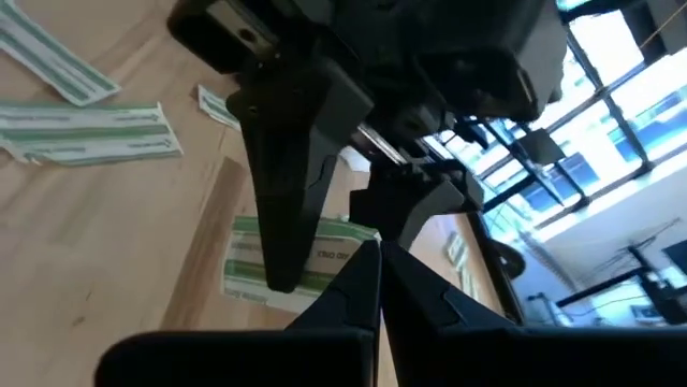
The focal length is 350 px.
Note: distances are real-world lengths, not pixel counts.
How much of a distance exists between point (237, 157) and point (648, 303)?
11.974 ft

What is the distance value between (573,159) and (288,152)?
4.388 meters

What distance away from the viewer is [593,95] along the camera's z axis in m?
3.403

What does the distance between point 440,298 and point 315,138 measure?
0.246ft

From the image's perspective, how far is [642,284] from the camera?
110.32 inches

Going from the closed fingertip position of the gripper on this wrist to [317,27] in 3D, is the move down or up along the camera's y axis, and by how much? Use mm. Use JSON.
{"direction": "up", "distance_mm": 77}

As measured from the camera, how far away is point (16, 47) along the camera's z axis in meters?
0.192

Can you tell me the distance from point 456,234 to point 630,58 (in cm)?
390.7

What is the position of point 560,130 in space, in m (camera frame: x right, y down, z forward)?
(2.190, -0.660, 3.601)

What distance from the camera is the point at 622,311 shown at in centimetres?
309.9

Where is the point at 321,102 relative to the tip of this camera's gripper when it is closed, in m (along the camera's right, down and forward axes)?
(-0.021, -0.051, 0.014)

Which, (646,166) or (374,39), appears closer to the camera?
(374,39)

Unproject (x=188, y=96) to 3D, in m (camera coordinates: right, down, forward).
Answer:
(-0.128, -0.077, 0.271)

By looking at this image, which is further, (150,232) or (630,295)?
(630,295)

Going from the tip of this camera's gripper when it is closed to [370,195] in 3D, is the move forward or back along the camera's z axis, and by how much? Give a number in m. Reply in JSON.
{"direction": "forward", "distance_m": 0.077}

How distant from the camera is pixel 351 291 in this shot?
7.1 centimetres

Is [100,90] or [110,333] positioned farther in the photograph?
[100,90]

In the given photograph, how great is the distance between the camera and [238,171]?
26.2 cm

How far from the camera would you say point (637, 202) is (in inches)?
143.98

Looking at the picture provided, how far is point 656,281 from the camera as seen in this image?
2.738 metres

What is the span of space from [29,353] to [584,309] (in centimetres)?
407.5

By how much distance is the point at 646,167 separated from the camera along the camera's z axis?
11.968 ft

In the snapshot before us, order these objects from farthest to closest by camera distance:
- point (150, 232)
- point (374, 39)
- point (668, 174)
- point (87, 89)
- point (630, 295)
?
point (668, 174), point (630, 295), point (87, 89), point (150, 232), point (374, 39)

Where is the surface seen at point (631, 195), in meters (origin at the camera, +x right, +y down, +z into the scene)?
(3.007, 0.013, 3.684)

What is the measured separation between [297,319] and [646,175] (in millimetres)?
4769

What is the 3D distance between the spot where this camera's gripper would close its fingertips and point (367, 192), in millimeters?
81

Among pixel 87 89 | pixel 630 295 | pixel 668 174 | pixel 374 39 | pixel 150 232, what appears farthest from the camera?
pixel 668 174
